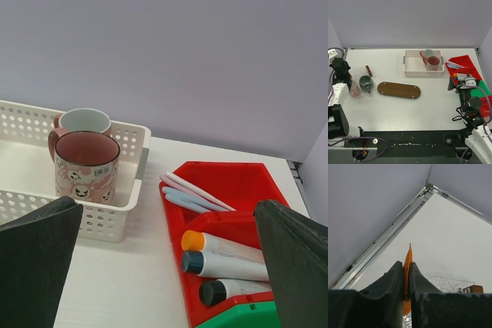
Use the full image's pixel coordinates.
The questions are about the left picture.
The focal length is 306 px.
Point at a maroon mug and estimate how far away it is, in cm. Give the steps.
Position in the image: (87, 170)
Edges: (54, 161), (117, 170)
Span in pixels = √((117 − 54)² + (170 − 161)²) = 64 px
Physical span ≈ 8.2 cm
Distance from the camera = focal length × physical span / span in pixels = 306 × 8.2 / 64 = 39.2 cm
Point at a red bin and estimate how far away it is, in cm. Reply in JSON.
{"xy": [243, 177], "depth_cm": 53.0}
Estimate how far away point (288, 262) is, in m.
0.110
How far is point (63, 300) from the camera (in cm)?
36.8
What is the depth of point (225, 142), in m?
0.702
